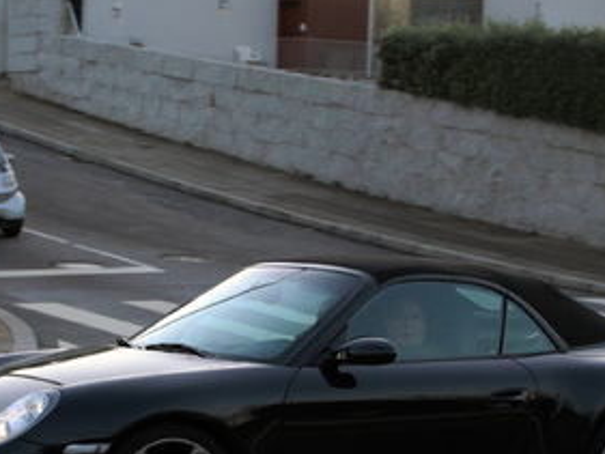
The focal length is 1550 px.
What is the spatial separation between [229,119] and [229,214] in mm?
7182

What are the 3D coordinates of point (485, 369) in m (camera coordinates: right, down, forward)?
(0.84, 0.65, 7.11)

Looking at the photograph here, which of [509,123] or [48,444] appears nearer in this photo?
[48,444]

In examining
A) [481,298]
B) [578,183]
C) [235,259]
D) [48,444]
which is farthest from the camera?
[578,183]

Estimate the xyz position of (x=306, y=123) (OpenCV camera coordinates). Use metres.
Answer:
(0.09, -2.21, 33.41)

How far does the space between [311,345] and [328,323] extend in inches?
5.6

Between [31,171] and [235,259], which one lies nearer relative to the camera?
[235,259]

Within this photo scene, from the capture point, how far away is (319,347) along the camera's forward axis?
6.78 metres

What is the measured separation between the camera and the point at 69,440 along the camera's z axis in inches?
241

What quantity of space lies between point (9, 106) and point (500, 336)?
111 ft

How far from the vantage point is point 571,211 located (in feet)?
90.2

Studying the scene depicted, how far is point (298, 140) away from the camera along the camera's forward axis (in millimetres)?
33608

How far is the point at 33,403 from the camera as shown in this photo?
20.6 ft

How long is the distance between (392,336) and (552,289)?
3.82 feet

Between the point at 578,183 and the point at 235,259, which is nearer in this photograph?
the point at 235,259

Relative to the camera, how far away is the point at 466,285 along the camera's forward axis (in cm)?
734

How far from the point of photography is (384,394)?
6763 mm

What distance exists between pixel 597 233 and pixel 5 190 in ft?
33.4

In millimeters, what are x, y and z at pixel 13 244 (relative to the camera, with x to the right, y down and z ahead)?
(-4433, 264, 23745)

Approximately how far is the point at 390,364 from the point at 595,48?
21162mm

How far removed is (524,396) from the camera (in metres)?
7.10

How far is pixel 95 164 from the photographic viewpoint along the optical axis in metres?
33.4

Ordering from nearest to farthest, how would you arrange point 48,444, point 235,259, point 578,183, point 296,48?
point 48,444
point 235,259
point 578,183
point 296,48
